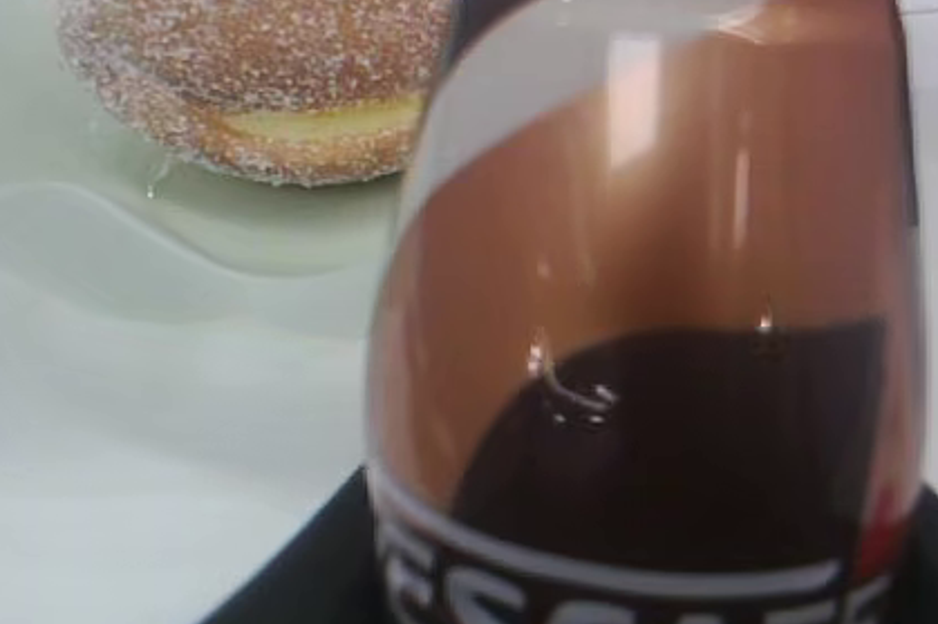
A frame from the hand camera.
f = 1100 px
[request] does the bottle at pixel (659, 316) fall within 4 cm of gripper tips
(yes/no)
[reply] no
